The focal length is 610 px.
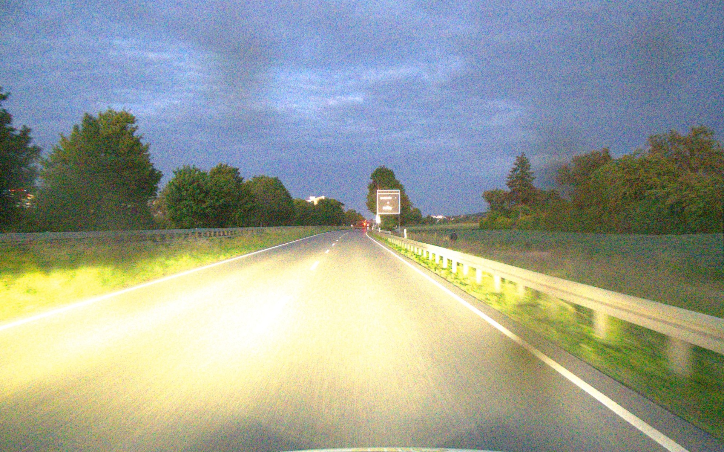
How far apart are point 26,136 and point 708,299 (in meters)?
38.6

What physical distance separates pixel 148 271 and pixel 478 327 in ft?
34.0

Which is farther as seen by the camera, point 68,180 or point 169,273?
point 68,180

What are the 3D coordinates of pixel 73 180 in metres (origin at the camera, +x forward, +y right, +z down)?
(43.71, -21.13, -2.85)

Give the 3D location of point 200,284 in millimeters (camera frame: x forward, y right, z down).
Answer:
(14971, -4108, 1463)

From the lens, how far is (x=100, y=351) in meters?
7.18

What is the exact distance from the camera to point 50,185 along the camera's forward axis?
5051 cm

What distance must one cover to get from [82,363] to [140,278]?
9.13m

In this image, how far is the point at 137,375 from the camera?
6.12 meters

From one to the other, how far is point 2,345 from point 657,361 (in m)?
7.88

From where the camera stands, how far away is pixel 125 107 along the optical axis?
5303 cm

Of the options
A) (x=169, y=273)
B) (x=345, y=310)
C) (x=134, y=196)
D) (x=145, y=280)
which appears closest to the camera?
(x=345, y=310)

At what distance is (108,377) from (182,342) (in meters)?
1.83

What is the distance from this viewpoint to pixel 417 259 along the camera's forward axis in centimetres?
2643

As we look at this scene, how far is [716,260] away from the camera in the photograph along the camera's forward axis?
21368 millimetres

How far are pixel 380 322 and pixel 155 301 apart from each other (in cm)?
473

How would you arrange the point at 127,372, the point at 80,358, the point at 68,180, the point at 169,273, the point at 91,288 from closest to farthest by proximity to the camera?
the point at 127,372, the point at 80,358, the point at 91,288, the point at 169,273, the point at 68,180

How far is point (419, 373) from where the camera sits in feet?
20.6

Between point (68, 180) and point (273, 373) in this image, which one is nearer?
point (273, 373)

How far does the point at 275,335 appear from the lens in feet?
27.2

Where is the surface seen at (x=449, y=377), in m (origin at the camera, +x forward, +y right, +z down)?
(6.15, 0.82, 1.50)

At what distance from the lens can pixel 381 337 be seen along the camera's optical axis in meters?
8.31

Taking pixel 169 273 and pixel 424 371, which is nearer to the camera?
pixel 424 371
